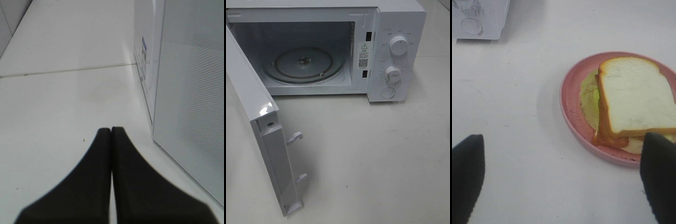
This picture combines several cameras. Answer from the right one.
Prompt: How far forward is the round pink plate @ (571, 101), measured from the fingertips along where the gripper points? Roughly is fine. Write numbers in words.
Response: Twenty-nine centimetres.

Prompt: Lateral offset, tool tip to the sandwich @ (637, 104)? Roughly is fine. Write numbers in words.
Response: Right eleven centimetres.

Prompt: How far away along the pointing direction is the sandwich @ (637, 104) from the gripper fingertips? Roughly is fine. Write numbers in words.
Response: Twenty-four centimetres.

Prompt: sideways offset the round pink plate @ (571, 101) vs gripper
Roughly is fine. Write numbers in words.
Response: Right two centimetres.

